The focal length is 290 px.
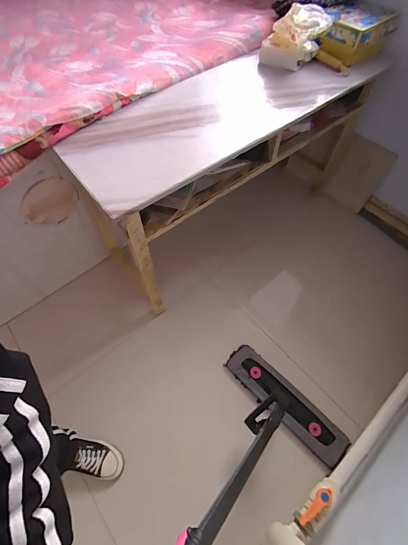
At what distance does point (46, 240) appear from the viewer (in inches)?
40.42

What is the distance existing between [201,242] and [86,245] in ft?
3.57

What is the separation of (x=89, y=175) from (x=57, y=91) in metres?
0.41

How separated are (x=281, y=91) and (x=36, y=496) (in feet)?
3.63

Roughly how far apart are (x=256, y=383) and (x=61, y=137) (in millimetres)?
1034

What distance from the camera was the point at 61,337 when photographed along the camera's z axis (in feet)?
3.63

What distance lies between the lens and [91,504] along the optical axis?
86.4 cm

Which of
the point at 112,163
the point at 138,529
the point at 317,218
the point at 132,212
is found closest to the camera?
the point at 132,212

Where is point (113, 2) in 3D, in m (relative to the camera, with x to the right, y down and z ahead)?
(-0.436, -1.298, 1.301)

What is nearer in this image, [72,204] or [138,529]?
[138,529]

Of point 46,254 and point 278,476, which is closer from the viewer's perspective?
point 46,254

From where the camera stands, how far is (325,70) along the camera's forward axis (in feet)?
3.23

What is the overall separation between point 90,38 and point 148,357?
128.8cm

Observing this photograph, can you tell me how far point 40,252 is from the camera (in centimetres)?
102.5

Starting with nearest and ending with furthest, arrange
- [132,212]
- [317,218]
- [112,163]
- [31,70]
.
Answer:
1. [132,212]
2. [112,163]
3. [31,70]
4. [317,218]

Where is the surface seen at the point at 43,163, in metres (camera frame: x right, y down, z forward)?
(-0.501, -0.342, 0.868)

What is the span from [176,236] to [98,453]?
5.134 ft

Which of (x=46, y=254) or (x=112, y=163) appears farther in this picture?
(x=46, y=254)

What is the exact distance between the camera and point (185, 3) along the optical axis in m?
1.28

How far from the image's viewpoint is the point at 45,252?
104.3 cm

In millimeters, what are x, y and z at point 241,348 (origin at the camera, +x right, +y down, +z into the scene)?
(146, 293, 1157)

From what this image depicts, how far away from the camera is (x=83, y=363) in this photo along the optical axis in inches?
43.16

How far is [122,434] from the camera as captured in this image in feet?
3.26
